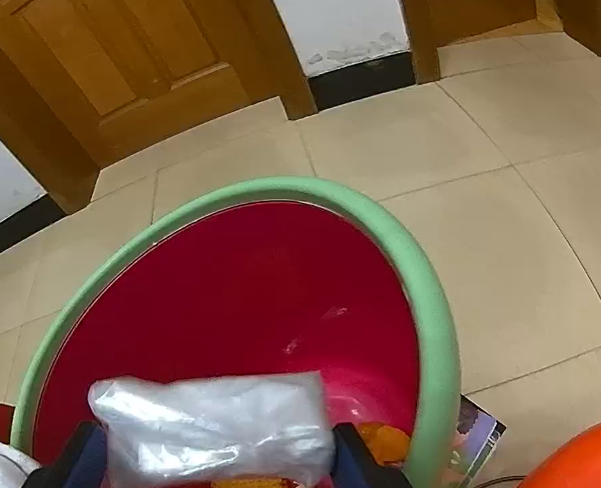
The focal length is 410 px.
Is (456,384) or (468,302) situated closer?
(456,384)

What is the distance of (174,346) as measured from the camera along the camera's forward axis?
0.304 metres

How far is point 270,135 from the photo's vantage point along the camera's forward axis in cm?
129.5

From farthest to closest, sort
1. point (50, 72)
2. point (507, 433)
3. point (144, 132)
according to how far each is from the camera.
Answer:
point (144, 132), point (50, 72), point (507, 433)

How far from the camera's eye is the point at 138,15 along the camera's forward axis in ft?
3.751

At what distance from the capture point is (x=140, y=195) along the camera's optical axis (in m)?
1.303

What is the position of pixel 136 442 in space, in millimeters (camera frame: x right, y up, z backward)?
(-45, -55, -99)

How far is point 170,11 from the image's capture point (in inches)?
45.70

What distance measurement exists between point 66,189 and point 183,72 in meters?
0.592

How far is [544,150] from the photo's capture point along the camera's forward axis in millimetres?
955

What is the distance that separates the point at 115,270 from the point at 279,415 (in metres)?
0.197

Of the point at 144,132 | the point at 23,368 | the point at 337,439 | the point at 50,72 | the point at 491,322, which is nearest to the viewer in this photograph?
the point at 337,439

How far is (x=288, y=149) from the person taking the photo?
3.985 feet

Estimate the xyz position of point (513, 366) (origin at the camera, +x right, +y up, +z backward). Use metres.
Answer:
(0.388, -0.194, -0.645)

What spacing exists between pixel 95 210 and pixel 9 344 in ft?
1.841

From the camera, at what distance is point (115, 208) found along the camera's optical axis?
1309 mm

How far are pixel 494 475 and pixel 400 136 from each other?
878 mm

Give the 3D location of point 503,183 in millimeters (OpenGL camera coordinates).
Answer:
(497, 163, -919)

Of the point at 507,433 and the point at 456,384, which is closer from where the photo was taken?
the point at 456,384

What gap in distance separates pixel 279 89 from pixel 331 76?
16.4 cm

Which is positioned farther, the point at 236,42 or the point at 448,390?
the point at 236,42

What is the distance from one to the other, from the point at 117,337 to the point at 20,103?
131.4 cm

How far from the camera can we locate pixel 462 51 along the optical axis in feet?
4.487
